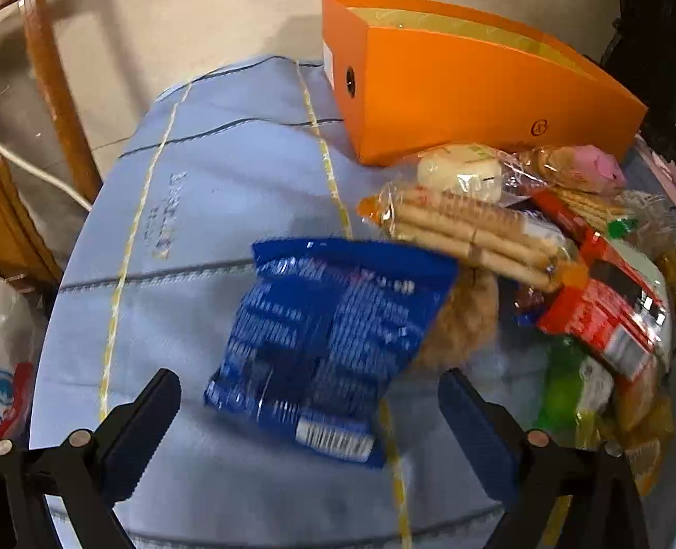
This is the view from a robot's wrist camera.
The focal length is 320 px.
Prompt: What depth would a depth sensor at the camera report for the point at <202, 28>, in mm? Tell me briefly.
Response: Roughly 304 mm.

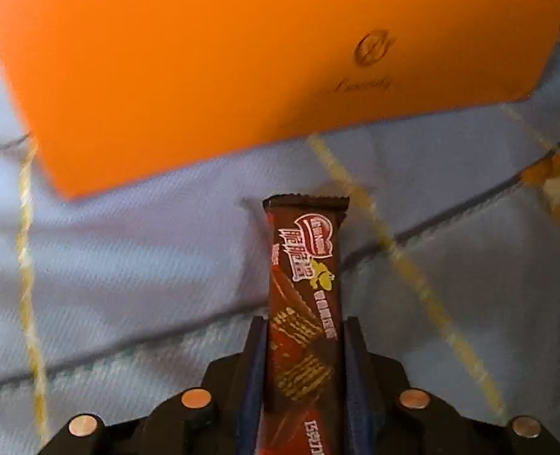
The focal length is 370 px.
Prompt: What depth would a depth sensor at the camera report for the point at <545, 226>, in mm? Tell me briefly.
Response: Roughly 155 mm.

